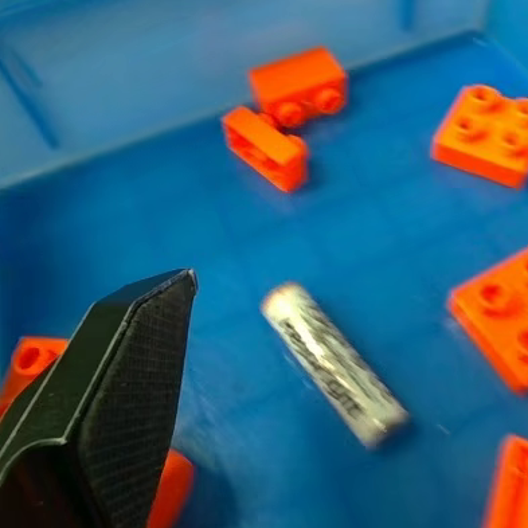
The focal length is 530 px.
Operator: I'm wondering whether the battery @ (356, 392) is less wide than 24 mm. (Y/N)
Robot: Y
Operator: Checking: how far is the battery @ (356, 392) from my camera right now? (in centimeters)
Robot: I'd say 13.6 cm.
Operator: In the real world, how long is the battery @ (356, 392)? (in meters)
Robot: Maybe 0.050 m.
